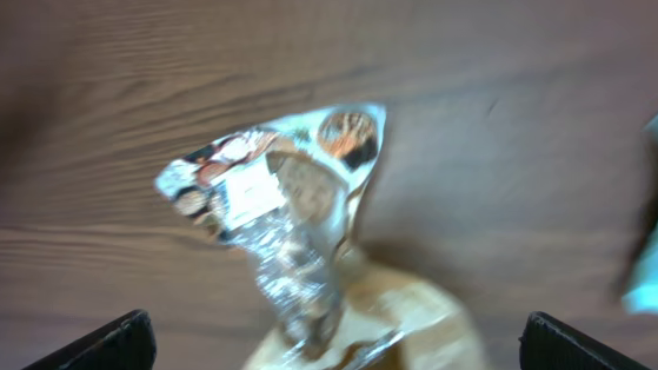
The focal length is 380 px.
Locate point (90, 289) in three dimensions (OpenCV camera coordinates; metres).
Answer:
(-0.194, 0.085, 0.310)

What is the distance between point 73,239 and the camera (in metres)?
0.32

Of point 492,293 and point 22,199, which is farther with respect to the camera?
point 22,199

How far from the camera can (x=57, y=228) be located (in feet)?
1.05

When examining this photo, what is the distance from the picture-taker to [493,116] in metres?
0.26

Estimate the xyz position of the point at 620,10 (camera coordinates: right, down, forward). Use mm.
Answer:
(194, -116, 250)

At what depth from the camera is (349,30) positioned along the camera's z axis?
0.28 meters

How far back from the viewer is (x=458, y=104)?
265mm

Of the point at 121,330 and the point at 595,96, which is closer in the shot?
the point at 121,330

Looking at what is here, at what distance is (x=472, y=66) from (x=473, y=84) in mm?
13

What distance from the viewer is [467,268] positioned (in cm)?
25.6

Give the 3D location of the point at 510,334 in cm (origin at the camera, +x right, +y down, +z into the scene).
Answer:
(12.0, 9.9, 24.8)

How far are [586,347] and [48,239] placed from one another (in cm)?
37.9

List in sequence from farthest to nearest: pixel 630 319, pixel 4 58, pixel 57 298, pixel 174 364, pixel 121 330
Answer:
pixel 4 58
pixel 57 298
pixel 174 364
pixel 630 319
pixel 121 330

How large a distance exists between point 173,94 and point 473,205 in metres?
0.24

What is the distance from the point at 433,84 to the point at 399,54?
33 mm

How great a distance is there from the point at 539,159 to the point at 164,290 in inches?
11.46

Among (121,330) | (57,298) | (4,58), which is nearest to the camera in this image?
(121,330)

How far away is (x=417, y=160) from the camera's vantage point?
268 millimetres

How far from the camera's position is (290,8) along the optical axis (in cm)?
29.5

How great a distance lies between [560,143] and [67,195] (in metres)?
0.38

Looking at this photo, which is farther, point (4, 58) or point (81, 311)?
point (4, 58)

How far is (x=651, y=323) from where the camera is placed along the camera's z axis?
0.764 ft
